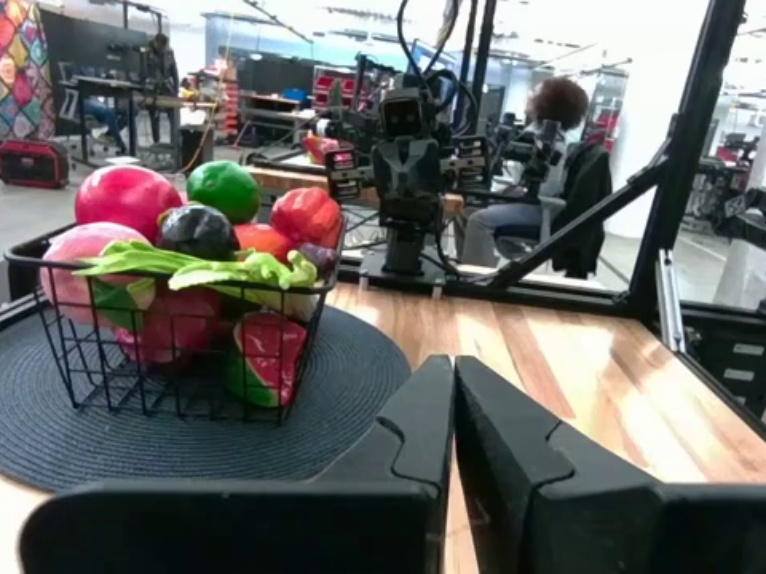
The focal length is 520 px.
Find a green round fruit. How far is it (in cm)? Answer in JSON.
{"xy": [224, 188], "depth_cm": 49.1}
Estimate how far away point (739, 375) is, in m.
0.781
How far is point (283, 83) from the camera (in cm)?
522.4
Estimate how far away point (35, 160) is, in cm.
444.3
